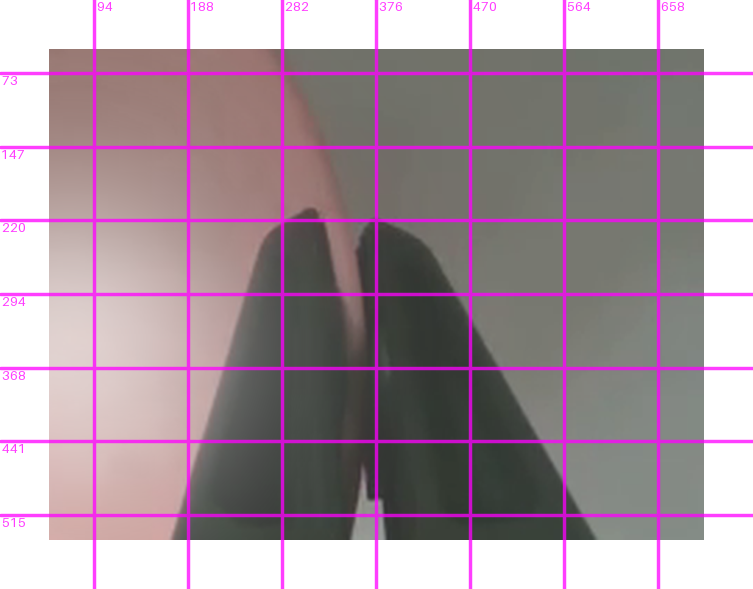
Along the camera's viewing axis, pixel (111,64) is 149 mm out.
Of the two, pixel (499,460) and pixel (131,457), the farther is pixel (131,457).
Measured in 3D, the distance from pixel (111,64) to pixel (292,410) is 86 mm.
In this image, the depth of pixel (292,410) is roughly 90 mm.
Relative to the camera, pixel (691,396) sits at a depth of 200 mm.
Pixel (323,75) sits 270 mm from the camera.
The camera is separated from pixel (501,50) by 266 mm.
